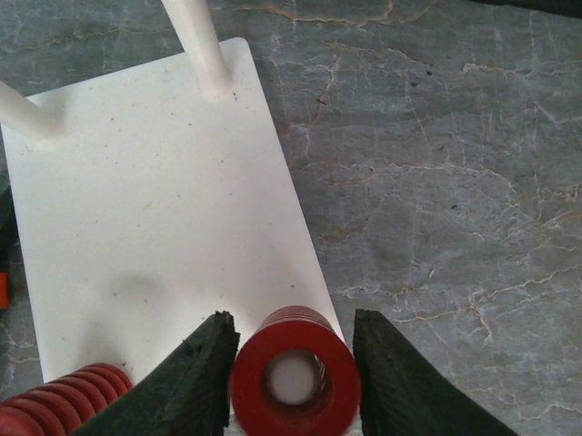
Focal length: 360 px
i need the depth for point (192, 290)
About 15.0 cm
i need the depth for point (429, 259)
About 16.6 cm
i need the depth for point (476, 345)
About 15.9 cm
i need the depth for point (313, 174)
About 17.3 cm
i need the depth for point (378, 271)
About 16.5 cm
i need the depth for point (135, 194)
About 15.9 cm
